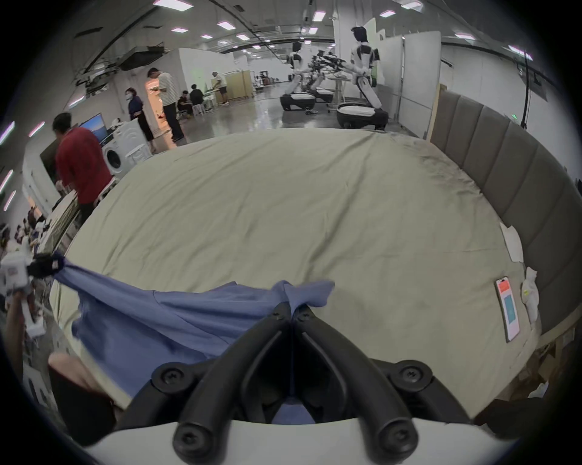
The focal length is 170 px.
the spot at 436,284 vs the spot at 405,327 nearer: spot at 405,327
the spot at 370,100 vs the spot at 148,183 nearer: spot at 148,183
the spot at 432,318 vs the spot at 364,107 nearer: spot at 432,318
the spot at 180,145 distance from lens (cm): 255
straight-line distance the spot at 436,284 to the spot at 364,107 (cm): 251
distance from the spot at 180,145 to the spot at 432,318 (cm): 376
direct distance the spot at 370,100–the spot at 148,183 (cm): 262
